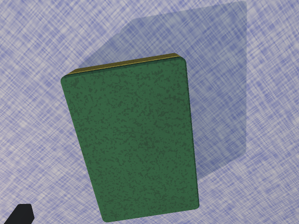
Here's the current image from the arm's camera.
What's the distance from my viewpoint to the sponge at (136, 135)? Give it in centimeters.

It's about 13.2 centimeters away.

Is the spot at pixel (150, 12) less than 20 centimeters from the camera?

yes

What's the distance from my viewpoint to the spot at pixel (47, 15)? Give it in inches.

It's roughly 5.1 inches from the lens.

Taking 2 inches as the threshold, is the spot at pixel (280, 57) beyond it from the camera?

yes

